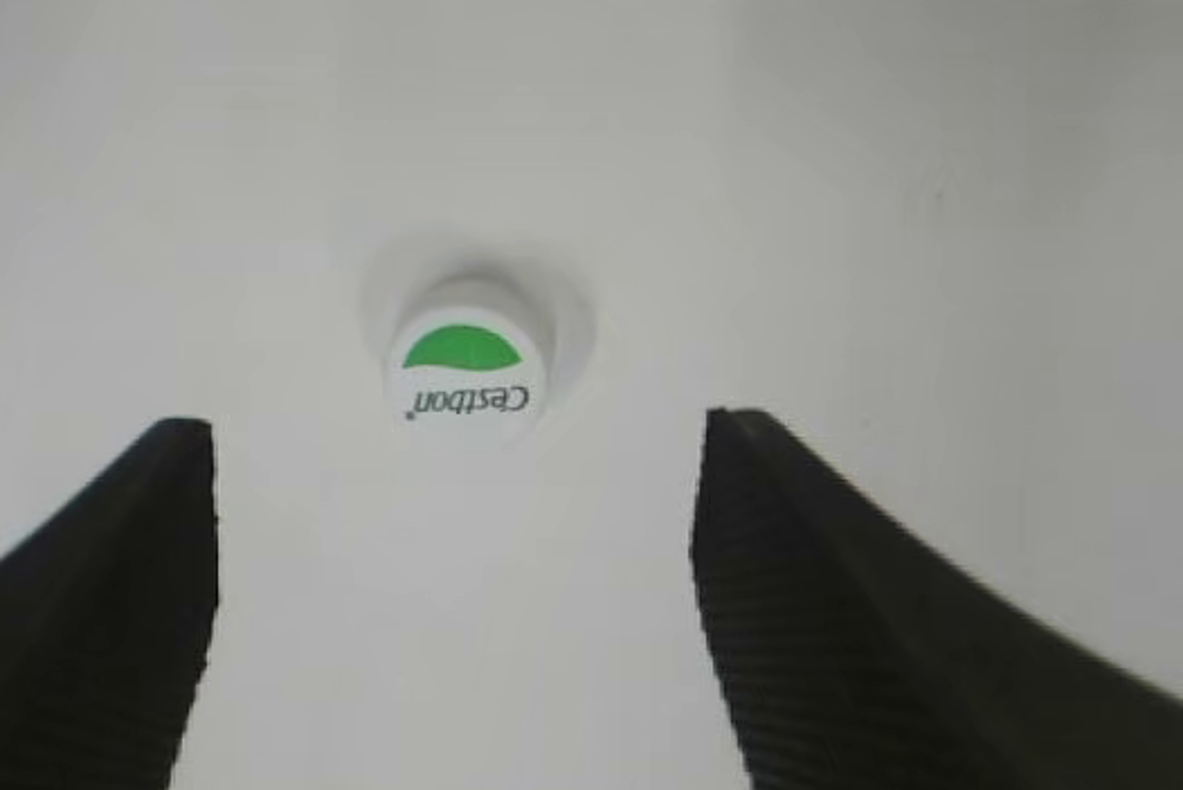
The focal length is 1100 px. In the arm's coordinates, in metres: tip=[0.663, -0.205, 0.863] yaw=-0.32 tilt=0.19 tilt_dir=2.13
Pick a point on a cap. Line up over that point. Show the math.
Cap: at (468, 370)
Going straight down, the gripper lands at: (506, 303)
Error right in the image ≈ -0.006 m
Error up in the image ≈ -0.011 m
Image right, in the arm's axes = (cos(yaw), sin(yaw)) = (cos(-0.32), sin(-0.32)) = (0.949, -0.315)
Image up, in the arm's axes = (-sin(yaw), cos(yaw)) = (0.315, 0.949)
Move = error right · image right + error up · image up = -0.006 · (0.949, -0.315) + (-0.011) · (0.315, 0.949) = (-0.009, -0.009) m
Target = tip + move = (0.663, -0.205) + (-0.009, -0.009) = (0.654, -0.214) m
Distance to move = √((-0.009)² + (-0.009)²) = 0.013 m
Lined up before moving (within 0.02 m)? 0.013 < 0.02, so yes
